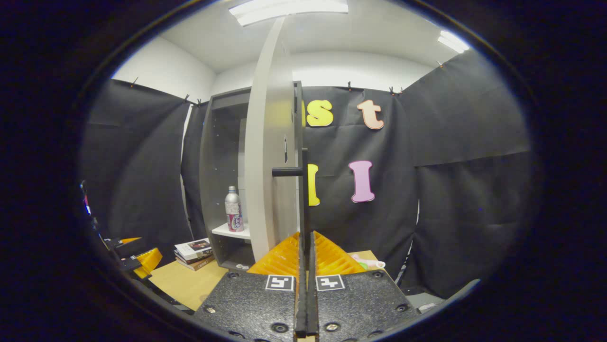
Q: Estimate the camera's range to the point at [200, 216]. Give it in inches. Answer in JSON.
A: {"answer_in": 38.5}
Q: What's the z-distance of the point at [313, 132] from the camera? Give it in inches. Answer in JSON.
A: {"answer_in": 41.5}
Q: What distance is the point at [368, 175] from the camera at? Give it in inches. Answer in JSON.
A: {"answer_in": 38.0}
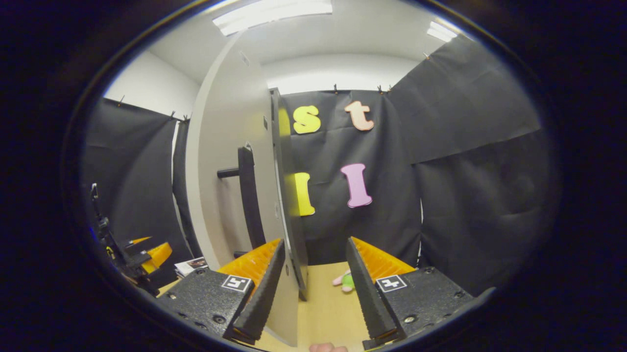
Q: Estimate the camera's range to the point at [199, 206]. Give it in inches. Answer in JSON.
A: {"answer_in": 3.8}
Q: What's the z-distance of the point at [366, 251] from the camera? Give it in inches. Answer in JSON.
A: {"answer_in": 4.6}
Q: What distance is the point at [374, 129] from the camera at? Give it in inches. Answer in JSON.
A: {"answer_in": 39.6}
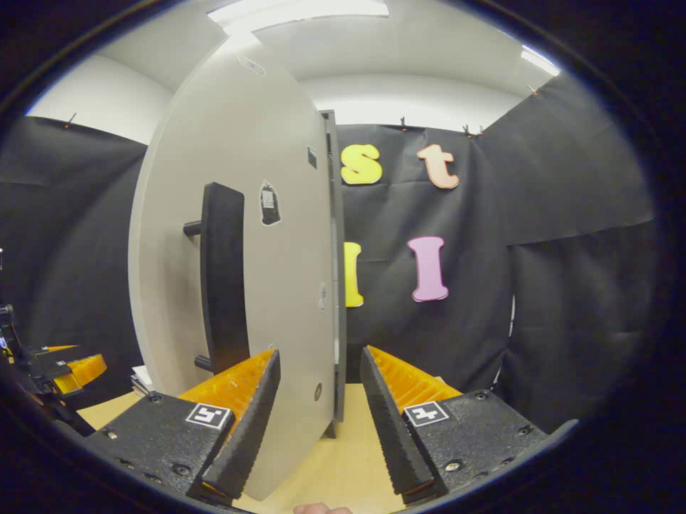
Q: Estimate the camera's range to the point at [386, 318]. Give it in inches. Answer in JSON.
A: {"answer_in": 38.2}
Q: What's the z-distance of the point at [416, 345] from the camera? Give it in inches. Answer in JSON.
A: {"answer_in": 37.1}
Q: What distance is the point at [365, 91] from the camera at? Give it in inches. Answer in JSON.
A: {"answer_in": 44.1}
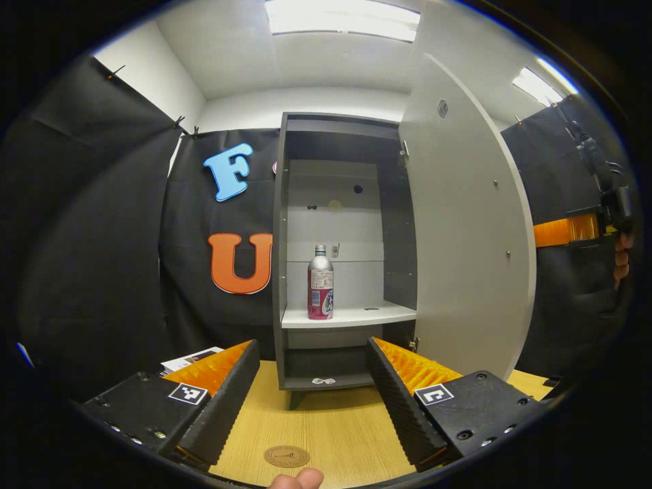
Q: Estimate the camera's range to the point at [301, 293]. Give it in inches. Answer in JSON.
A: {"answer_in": 27.8}
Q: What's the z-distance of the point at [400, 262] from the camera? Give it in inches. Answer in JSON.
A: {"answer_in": 24.5}
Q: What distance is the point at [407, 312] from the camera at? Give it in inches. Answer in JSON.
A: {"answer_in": 20.3}
